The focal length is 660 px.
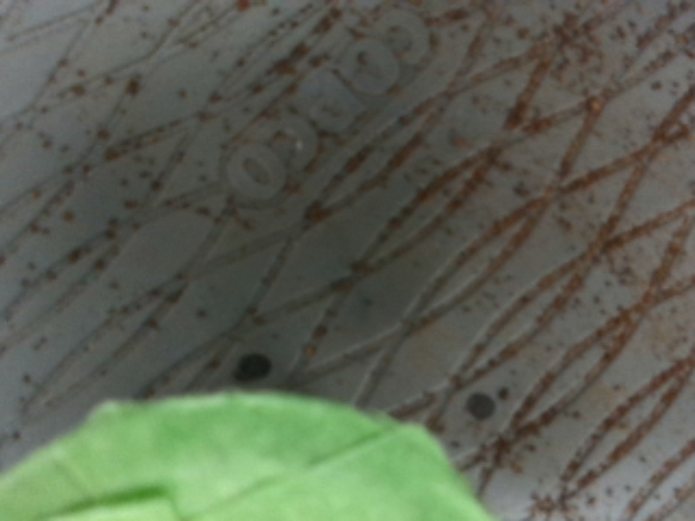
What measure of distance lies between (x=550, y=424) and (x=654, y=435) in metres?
0.01

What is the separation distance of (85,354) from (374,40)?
0.06 m

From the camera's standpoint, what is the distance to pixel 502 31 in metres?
0.09

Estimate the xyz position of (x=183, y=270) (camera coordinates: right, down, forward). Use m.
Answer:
(-0.023, 0.001, 0.088)

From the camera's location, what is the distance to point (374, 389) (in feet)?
0.29

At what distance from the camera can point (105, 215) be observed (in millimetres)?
88

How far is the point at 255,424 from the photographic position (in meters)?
0.05

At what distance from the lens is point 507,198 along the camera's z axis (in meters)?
0.09

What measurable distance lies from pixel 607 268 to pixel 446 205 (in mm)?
24

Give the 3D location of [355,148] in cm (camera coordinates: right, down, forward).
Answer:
(0.0, -1.5, 9.1)

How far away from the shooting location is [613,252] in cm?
9.2

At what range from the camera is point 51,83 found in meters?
0.09

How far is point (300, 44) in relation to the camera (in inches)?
3.60

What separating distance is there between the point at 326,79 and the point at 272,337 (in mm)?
36

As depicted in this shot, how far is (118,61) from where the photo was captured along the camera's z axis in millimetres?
89

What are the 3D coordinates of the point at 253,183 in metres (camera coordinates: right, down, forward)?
(-0.014, -0.010, 0.090)

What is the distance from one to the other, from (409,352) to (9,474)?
0.173 feet

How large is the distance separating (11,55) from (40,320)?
3.5 cm
